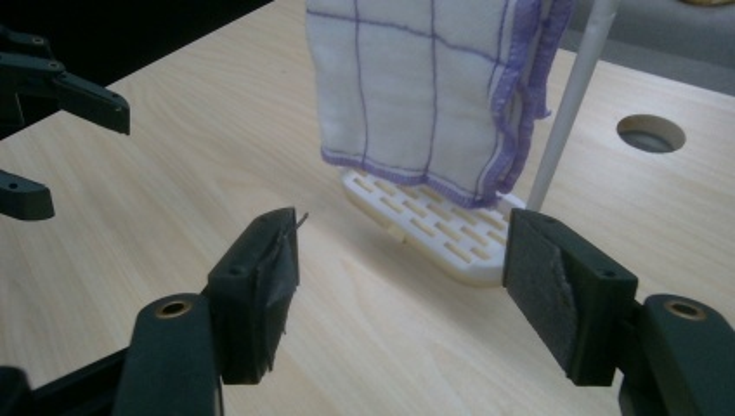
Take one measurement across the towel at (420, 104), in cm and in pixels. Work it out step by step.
Real size ≈ 12.3 cm
Endpoints: (318, 104), (545, 104)
Size in pixels = 545 - 318 = 227 px
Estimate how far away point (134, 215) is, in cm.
33.5
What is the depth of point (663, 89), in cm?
34.6
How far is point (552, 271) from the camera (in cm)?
7.9
